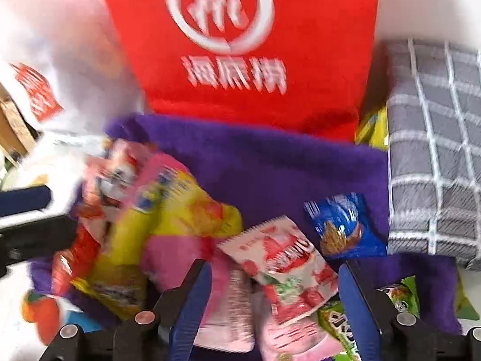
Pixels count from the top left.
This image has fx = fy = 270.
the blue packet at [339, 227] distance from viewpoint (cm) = 21
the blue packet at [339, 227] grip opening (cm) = 4
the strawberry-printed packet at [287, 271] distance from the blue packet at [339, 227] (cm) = 6
